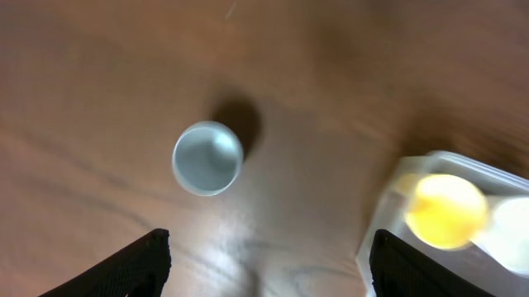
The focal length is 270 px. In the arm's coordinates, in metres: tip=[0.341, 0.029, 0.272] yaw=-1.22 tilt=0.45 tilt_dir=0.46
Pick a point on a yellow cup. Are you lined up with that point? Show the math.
Yellow cup: pixel (447, 214)
Going straight down, the gripper lands at: (276, 171)
Offset right in the picture ≈ 0.186 m
Offset up in the picture ≈ -0.036 m
Picture right, in the arm's axes = (cos(yaw), sin(yaw)) = (cos(-1.22), sin(-1.22)) = (0.344, -0.939)
Picture up, in the arm's axes = (-sin(yaw), cos(yaw)) = (0.939, 0.344)
Move = offset right × picture right + offset up × picture up = 0.186 × (0.344, -0.939) + (-0.036) × (0.939, 0.344) = (0.030, -0.187) m
Target = tip + move = (0.341, 0.029) + (0.030, -0.187) = (0.371, -0.158) m
Length of the move = √(0.030² + (-0.187)²) = 0.189 m
Lined up (within 0.02 m)? 0.189 ≥ 0.02, so no
